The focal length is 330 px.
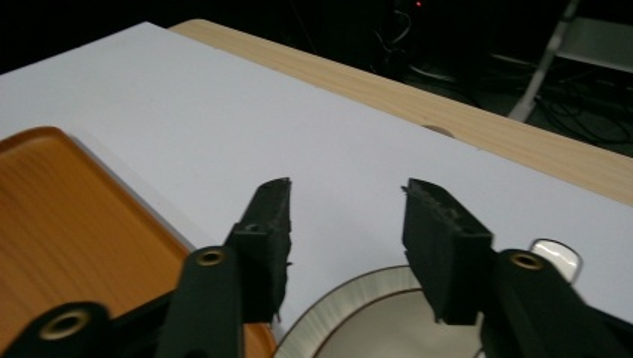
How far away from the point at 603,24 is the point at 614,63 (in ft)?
0.487

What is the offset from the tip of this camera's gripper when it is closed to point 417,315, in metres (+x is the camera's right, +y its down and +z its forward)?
(0.047, 0.069, 0.066)

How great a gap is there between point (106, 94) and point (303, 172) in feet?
1.008

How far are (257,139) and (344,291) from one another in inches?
7.72

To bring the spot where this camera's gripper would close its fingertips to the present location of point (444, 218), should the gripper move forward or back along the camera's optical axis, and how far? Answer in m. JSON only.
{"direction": "back", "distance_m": 0.035}

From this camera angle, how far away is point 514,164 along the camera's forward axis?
0.285 meters

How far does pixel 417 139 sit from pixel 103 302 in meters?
0.288

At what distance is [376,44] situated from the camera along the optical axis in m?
1.462

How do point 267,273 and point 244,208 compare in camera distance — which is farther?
point 244,208

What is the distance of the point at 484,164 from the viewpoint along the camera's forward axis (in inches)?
11.31

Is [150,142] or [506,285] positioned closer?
[506,285]

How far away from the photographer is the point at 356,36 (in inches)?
54.86

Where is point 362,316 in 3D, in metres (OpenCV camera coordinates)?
(0.025, 0.076, 0.179)

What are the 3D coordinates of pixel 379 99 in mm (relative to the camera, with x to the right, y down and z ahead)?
(80, -100, 405)

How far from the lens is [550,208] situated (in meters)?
0.251

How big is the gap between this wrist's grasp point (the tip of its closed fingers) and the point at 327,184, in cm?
17.1

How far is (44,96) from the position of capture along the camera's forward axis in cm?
42.7

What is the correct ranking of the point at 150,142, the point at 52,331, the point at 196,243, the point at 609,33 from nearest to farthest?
the point at 52,331 → the point at 196,243 → the point at 150,142 → the point at 609,33

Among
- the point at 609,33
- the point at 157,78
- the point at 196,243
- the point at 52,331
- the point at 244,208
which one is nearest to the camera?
the point at 52,331

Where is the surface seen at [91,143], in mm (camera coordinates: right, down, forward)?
(-242, -38, 348)

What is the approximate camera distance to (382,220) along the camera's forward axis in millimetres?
252

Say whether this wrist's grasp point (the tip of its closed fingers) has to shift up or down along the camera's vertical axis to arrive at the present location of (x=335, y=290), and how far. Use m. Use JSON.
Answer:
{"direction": "down", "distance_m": 0.057}

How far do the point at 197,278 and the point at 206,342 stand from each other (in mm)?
16

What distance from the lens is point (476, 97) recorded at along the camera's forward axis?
60.91 inches

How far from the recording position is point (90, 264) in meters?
0.238

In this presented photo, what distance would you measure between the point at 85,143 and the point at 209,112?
0.443 ft

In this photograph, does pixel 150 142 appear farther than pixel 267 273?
Yes
